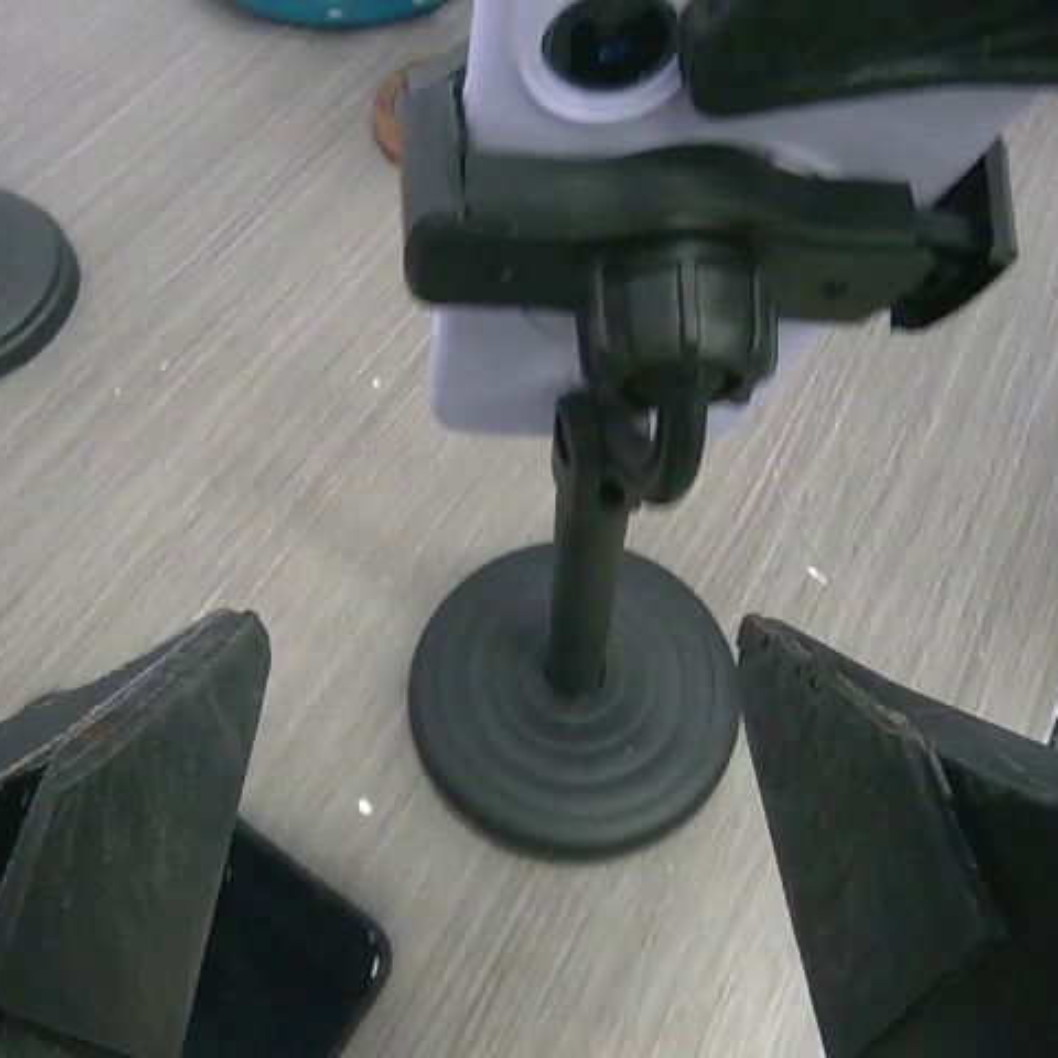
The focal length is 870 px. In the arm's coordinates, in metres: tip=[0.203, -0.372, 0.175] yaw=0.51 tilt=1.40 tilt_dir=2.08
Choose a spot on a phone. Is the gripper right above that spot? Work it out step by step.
Phone: at (569, 78)
Going straight down, the gripper lands at: (500, 817)
Offset right in the image ≈ 0.009 m
Offset up in the image ≈ 0.040 m
Image right, in the arm's axes = (cos(yaw), sin(yaw)) = (cos(0.51), sin(0.51)) = (0.873, 0.488)
Image up, in the arm's axes = (-sin(yaw), cos(yaw)) = (-0.488, 0.873)
Move = offset right × image right + offset up × image up = 0.009 × (0.873, 0.488) + 0.040 × (-0.488, 0.873) = (-0.012, 0.039) m
Goal = tip + move = (0.203, -0.372) + (-0.012, 0.039) = (0.191, -0.333) m
Distance to move = √((-0.012)² + 0.039²) = 0.041 m
Lined up (within 0.02 m)? 0.041 ≥ 0.02, so no
